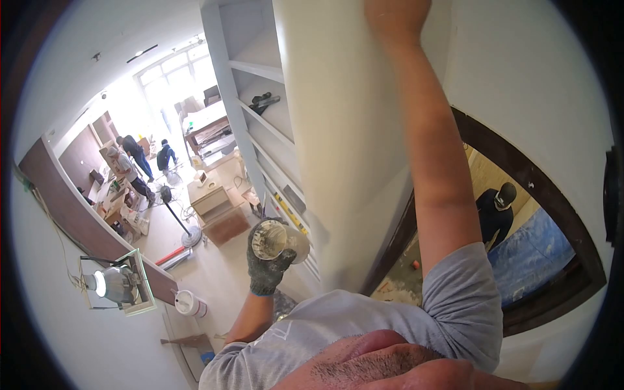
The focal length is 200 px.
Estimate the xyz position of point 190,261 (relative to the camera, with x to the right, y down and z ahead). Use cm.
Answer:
(-168.9, 86.6, 218.4)

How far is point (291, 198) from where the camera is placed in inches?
44.72

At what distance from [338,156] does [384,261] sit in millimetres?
938

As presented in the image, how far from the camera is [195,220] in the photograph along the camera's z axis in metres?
2.485

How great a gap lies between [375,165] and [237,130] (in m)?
1.061

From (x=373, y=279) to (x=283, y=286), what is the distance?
1.096 metres

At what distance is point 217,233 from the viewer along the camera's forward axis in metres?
2.210

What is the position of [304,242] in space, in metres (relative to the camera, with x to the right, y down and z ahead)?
(-0.024, 0.093, 0.396)

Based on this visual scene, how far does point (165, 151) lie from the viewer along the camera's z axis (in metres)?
3.050

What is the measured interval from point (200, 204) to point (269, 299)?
1.910m

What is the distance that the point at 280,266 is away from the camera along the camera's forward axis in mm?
338

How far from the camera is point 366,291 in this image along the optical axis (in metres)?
1.523

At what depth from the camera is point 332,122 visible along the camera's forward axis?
13.24 inches

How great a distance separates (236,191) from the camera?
7.904 feet

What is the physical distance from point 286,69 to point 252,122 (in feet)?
3.484

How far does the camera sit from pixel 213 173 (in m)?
2.048

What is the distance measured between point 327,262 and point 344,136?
0.540m

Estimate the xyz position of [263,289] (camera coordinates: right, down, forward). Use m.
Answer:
(-0.110, 0.193, 0.370)
